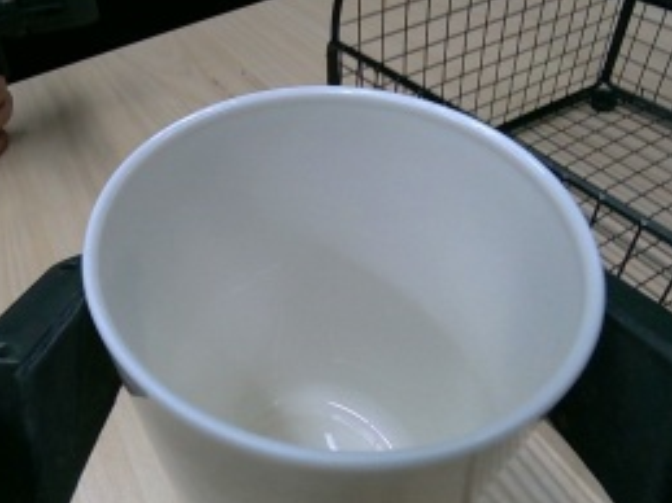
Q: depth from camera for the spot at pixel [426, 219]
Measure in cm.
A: 9.8 centimetres.
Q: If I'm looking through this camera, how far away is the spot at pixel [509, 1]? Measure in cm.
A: 50.5 centimetres.
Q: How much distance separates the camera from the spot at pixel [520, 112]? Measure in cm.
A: 38.4 centimetres.
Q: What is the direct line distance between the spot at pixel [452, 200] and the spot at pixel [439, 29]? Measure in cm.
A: 42.7 centimetres.
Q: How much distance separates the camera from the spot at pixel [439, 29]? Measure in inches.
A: 18.8 inches.
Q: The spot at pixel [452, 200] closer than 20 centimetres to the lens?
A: Yes.
